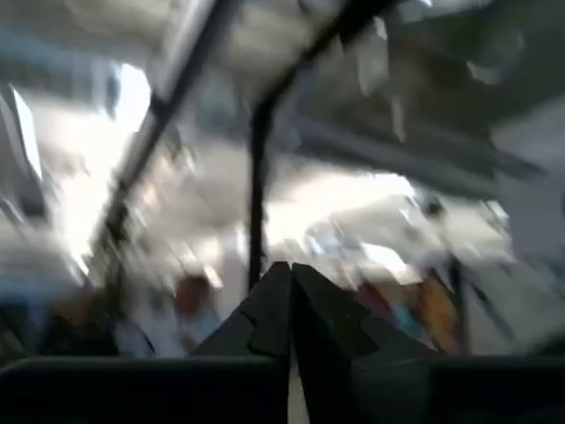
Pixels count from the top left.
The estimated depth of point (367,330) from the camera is 2.6 in.
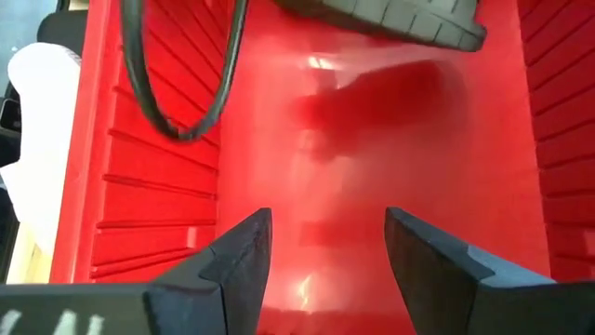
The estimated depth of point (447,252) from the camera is 2.8 in.
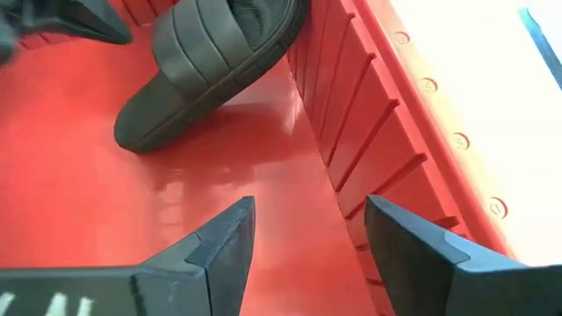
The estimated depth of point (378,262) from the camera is 3.7 in.
